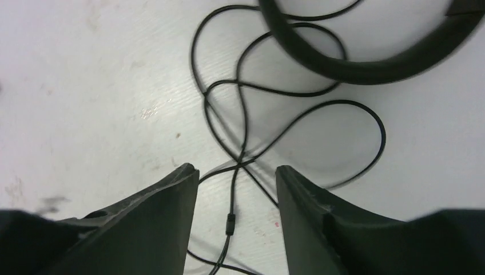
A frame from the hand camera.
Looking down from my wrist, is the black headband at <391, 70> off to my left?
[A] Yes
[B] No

B

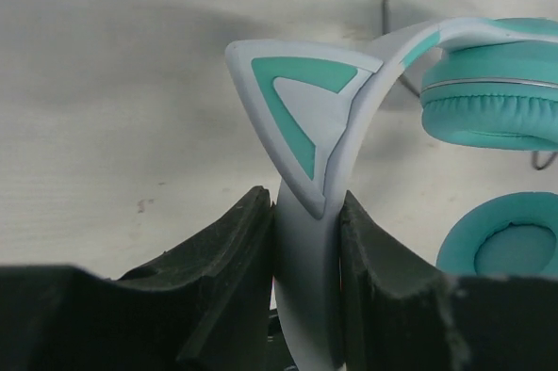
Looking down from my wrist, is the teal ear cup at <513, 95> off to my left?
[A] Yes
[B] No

B

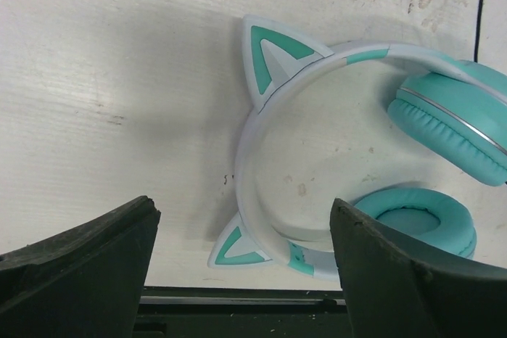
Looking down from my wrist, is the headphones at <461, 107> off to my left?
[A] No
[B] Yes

A

